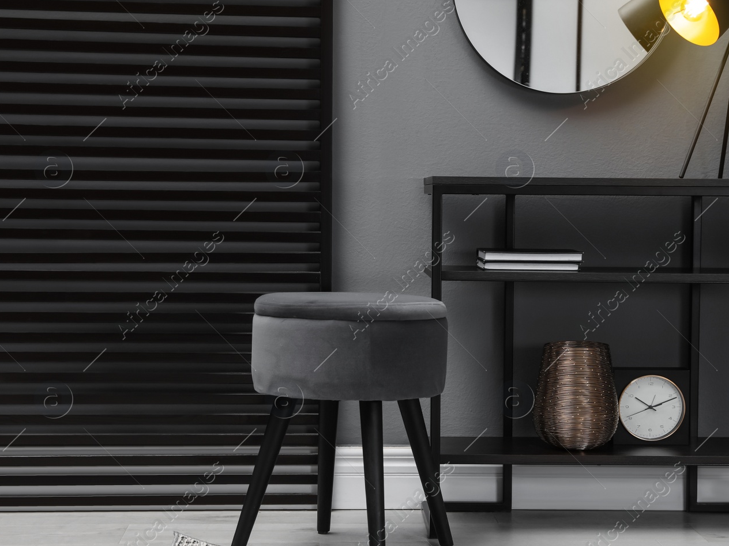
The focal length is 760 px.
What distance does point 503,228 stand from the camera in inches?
83.0

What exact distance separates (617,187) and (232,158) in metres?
1.02

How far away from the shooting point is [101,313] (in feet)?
6.92

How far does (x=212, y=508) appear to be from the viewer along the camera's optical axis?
210cm

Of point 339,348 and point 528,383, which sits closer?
point 339,348

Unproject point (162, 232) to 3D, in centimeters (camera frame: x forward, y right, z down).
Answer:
(210, -55, -11)

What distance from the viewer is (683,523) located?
199cm

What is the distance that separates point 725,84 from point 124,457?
1.99 meters

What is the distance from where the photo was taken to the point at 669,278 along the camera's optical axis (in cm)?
181

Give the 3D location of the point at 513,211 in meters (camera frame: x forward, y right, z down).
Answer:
(2.02, 0.40, -0.17)

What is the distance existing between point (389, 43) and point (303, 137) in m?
0.35

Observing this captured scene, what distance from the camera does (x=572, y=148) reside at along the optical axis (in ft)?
6.95

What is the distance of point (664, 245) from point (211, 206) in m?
1.27

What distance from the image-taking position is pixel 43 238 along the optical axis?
2.10 metres

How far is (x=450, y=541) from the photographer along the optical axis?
1.80 metres

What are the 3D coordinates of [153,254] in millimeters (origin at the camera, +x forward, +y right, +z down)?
(2105, -577, -51)

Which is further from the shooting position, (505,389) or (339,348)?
(505,389)

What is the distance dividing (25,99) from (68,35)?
210mm

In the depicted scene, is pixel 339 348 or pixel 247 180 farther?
pixel 247 180

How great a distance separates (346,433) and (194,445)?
423 mm

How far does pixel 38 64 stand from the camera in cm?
208
